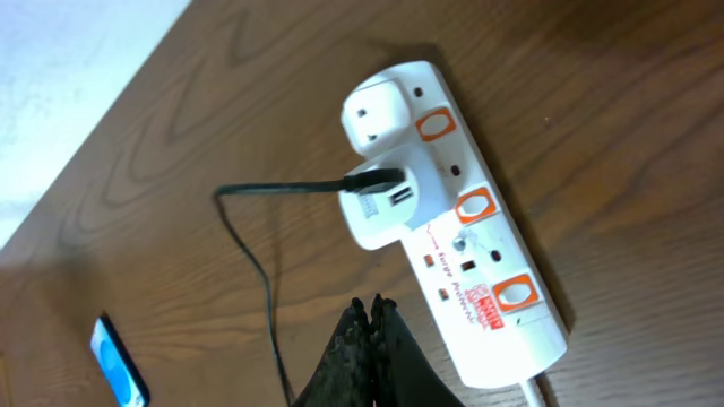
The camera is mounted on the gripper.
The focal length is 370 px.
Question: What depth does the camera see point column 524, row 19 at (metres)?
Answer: 0.213 m

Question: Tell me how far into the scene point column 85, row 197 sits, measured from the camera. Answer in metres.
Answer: 0.561 m

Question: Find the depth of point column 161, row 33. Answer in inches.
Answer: 16.2 in

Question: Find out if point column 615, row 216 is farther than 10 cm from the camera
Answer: yes

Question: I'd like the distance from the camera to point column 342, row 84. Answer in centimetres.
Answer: 28.5 cm

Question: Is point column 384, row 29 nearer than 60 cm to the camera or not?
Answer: yes

